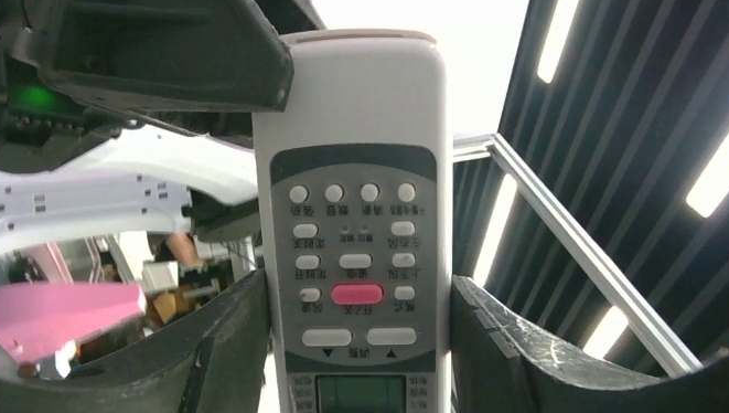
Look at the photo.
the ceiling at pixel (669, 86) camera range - 1.878 m
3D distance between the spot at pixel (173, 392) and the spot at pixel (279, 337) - 0.061 m
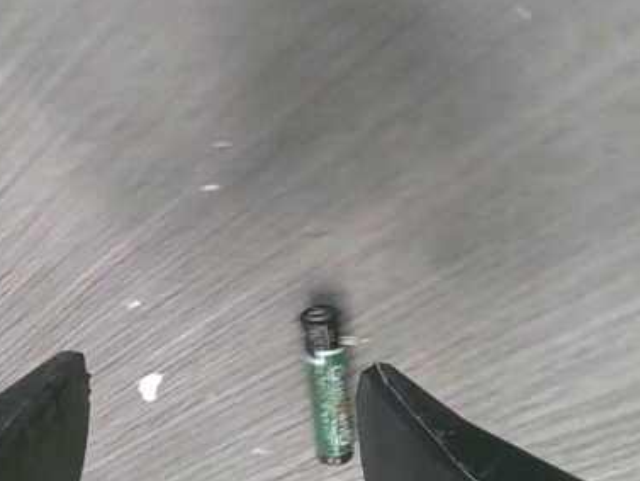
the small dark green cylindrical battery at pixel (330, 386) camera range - 0.184 m
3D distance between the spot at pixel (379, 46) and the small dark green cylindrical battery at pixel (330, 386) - 0.082 m
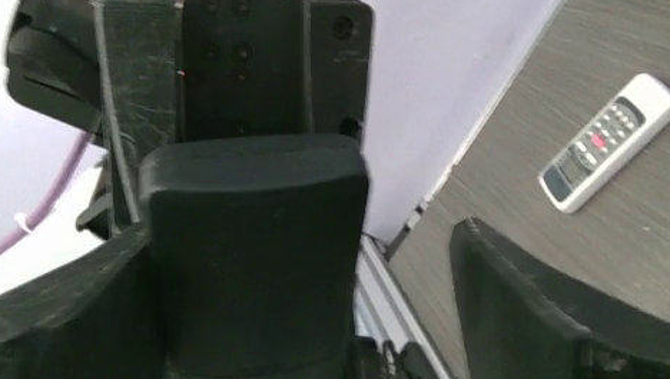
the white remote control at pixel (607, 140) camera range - 0.528 m
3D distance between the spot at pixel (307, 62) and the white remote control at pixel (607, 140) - 0.416 m
